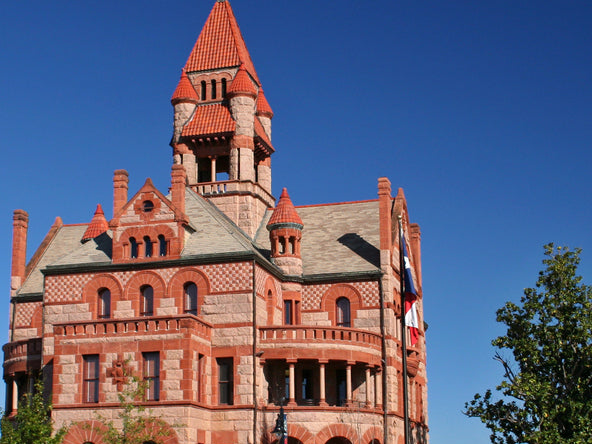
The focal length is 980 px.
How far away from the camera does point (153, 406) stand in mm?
43993

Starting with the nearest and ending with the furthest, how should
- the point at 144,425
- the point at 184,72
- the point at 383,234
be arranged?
the point at 144,425, the point at 383,234, the point at 184,72

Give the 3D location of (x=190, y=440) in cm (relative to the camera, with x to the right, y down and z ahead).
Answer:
(-476, 985, 4369)

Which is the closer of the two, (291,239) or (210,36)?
(291,239)

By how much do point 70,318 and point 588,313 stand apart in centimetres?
2587

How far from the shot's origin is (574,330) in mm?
46572

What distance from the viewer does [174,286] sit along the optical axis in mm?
48991

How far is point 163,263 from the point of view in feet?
162

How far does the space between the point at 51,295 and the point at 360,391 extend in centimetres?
1694

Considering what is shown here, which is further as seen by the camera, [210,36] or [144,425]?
[210,36]

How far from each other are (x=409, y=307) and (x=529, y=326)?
19.6 feet

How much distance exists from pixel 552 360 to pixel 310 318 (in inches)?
509

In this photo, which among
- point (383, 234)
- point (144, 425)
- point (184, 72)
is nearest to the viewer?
point (144, 425)

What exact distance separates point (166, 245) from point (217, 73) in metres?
16.0

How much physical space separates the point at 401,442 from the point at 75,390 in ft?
58.0

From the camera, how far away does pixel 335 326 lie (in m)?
49.8

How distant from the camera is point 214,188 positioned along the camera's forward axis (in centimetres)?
5844

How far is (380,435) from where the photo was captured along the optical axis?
49491 millimetres

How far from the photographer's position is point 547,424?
4559 cm

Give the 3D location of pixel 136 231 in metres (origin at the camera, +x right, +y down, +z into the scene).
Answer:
(-8.19, 0.49, 50.33)

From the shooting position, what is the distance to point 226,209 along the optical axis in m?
57.9

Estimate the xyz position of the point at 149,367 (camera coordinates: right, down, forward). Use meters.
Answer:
(-6.82, 6.77, 45.30)

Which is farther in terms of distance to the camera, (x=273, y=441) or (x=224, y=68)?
(x=224, y=68)
